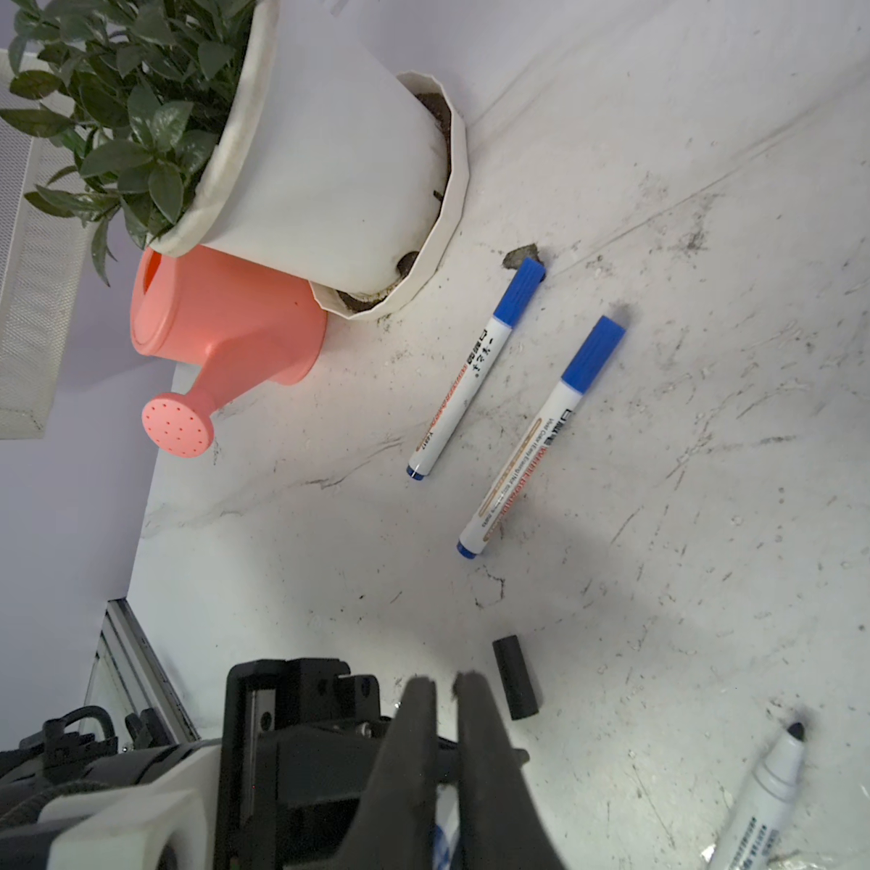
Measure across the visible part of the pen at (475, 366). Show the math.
True size ≈ 13.5 cm
Edge pixels: (412, 477), (537, 261)
Size in the image = sqrt((537 - 412)^2 + (477 - 261)^2) = 250 px
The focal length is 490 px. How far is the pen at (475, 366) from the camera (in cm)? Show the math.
Distance = focal length * true size / size in the image = 490 * 13.5 / 250 = 26.5 cm
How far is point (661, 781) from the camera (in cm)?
19.8
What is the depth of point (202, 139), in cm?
21.7
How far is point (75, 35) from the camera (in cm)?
20.8
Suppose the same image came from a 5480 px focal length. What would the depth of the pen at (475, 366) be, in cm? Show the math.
Distance = focal length * true size / size in the image = 5480 * 13.5 / 250 = 295.9 cm
